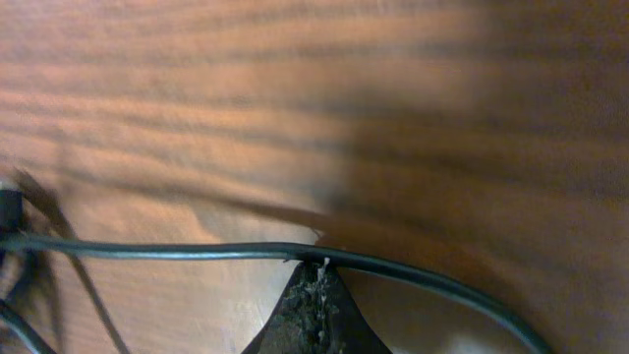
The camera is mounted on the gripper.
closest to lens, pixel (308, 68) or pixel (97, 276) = pixel (308, 68)
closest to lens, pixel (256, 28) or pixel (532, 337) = pixel (532, 337)
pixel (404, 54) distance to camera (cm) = 8.9
